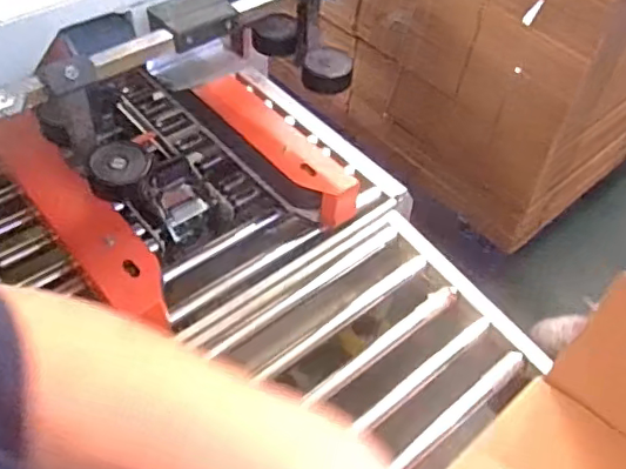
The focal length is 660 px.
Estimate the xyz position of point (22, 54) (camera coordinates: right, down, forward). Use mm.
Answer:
(-325, -204, 752)

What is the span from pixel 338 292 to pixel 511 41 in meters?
0.615

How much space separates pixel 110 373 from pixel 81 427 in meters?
0.022

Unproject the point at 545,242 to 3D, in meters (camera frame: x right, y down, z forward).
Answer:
(0.713, 0.022, 2.004)

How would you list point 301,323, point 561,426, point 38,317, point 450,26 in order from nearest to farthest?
point 38,317
point 561,426
point 301,323
point 450,26

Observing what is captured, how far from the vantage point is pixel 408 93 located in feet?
5.195

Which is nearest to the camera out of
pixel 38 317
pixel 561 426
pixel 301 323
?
pixel 38 317

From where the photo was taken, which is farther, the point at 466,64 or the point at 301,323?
the point at 466,64

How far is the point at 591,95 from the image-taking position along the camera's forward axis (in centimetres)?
129.8

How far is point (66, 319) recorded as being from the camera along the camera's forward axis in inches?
10.79

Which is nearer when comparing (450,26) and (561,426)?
(561,426)

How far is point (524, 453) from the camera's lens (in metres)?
0.482

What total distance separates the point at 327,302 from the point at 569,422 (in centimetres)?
69.6

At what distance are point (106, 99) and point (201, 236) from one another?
1.171ft

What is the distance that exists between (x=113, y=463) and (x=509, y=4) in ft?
4.043

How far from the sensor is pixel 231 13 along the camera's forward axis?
83.9 cm

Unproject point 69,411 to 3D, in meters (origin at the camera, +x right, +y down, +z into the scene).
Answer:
(-0.090, 0.066, 0.254)

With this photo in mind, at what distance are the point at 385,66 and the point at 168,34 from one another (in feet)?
2.884

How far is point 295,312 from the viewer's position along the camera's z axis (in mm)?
1129

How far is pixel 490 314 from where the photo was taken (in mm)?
1102

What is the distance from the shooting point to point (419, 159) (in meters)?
1.664

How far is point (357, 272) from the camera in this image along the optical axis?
1.155m

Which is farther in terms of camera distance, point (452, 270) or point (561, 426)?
point (452, 270)
